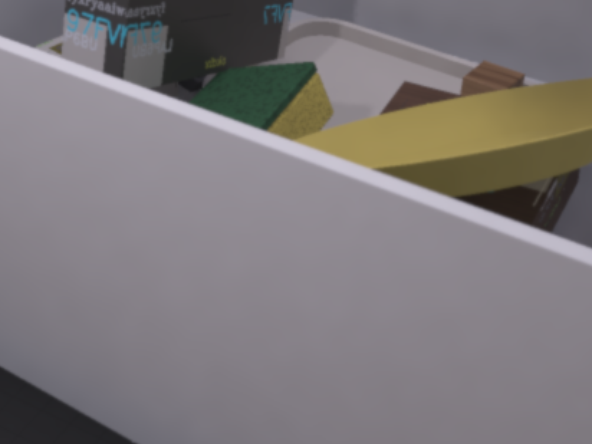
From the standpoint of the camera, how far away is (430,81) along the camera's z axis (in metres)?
0.637

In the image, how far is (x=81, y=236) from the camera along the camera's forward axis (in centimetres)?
33.8

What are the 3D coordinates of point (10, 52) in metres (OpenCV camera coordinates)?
(-0.094, -0.056, 0.305)

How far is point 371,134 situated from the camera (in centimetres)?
43.4

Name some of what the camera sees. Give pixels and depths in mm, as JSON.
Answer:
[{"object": "plate", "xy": [503, 128], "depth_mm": 420}]

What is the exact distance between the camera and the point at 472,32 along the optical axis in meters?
0.657

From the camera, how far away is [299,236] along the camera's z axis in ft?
0.915

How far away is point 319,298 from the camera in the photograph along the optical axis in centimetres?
28.8

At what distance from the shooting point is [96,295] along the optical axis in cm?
35.2

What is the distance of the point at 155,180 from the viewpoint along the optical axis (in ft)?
0.985
